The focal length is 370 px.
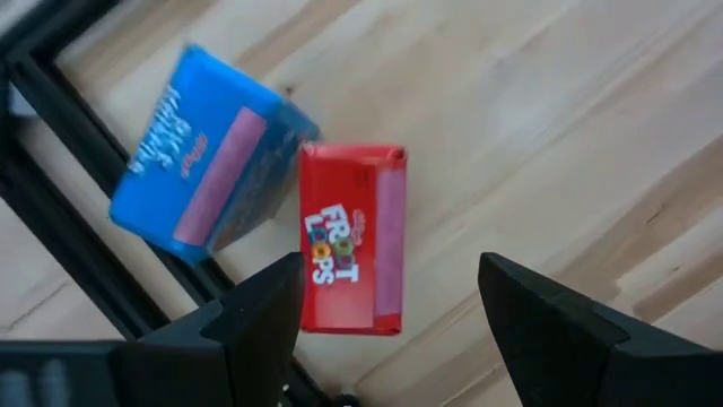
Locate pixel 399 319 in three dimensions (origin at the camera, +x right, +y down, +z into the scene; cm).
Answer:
(1.4, 4.4, 14.2)

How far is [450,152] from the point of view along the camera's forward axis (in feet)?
0.850

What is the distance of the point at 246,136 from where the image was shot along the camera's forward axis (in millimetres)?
133

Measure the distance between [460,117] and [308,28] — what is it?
0.121m

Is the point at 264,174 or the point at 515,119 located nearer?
the point at 264,174

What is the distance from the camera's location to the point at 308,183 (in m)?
0.137

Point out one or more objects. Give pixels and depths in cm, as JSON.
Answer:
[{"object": "black frame rail", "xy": [83, 138], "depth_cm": 24.0}, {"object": "blue carton", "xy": [199, 170], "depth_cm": 13.2}, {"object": "red carton", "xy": [351, 236], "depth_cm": 13.6}]

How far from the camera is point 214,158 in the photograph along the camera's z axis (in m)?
0.132

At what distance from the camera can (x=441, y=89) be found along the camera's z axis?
0.254 meters

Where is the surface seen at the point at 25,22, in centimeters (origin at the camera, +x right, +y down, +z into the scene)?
(-21.5, -11.7, 23.1)

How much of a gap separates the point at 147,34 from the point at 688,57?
1.231 ft

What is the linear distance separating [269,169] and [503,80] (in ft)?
0.583

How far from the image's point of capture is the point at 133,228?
0.441ft

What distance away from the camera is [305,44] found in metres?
0.250

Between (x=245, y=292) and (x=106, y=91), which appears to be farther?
(x=106, y=91)

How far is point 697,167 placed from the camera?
0.261 m

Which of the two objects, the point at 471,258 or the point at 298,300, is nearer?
the point at 298,300

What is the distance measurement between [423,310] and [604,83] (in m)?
0.207
